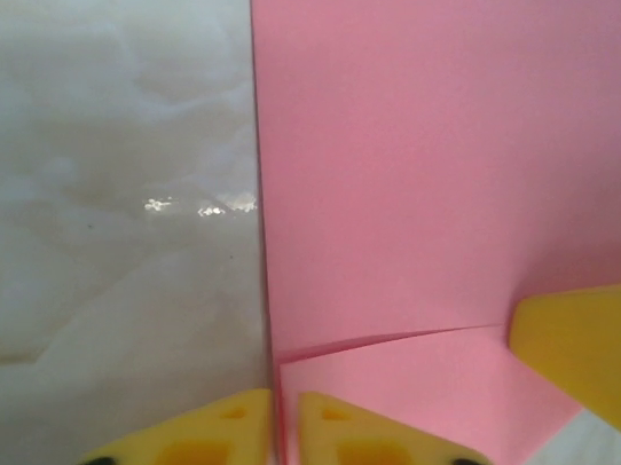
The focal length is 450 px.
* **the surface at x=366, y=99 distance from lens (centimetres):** 10.7
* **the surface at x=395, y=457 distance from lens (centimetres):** 7.1
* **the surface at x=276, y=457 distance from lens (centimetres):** 10.3
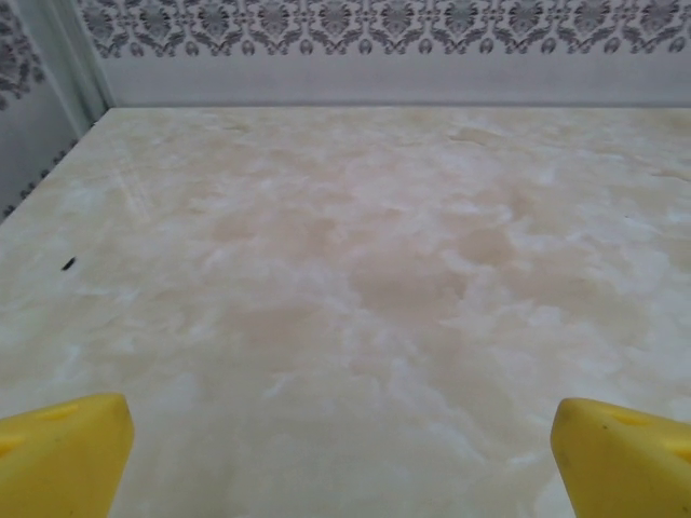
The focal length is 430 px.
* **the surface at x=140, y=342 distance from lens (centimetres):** 23.6
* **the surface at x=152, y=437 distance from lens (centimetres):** 19.9
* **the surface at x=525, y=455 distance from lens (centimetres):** 18.7
